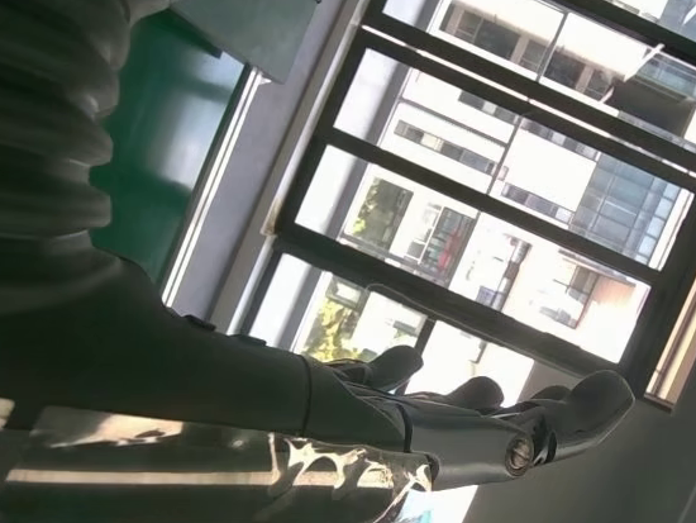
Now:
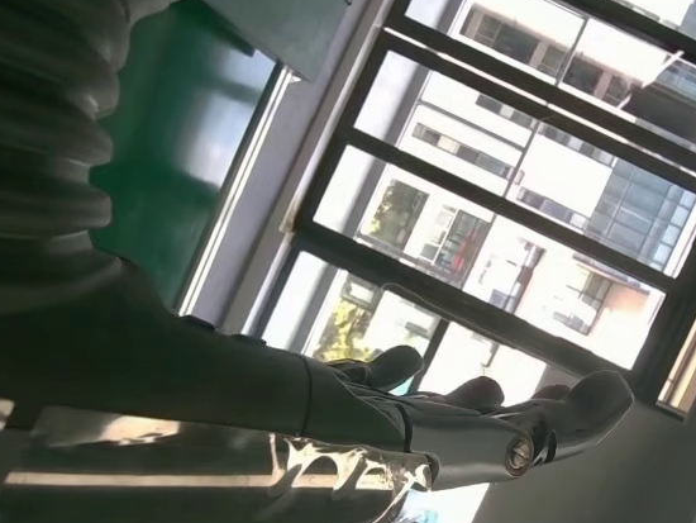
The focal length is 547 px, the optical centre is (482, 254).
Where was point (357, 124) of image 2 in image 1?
[337, 124]
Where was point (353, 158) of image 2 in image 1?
[334, 158]
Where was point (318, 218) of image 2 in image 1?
[299, 219]
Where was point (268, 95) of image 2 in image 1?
[238, 97]
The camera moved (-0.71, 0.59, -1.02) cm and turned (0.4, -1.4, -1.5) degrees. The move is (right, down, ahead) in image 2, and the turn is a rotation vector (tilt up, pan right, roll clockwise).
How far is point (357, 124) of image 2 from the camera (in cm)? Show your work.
Match in image 1: (337, 124)
Lens distortion: small
Corrected for the turn = (337, 124) rotated by (-0.4, 1.4, 1.5) degrees = (355, 125)
Parallax in x = 355 - 357 = -2 px, too small to triangulate
Estimated depth ~ 283.9 cm
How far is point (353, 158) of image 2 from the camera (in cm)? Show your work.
Match in image 1: (334, 158)
Lens distortion: small
Corrected for the turn = (334, 158) rotated by (-0.4, 1.4, 1.5) degrees = (351, 159)
Parallax in x = 351 - 353 = -2 px, too small to triangulate
Estimated depth ~ 282.7 cm
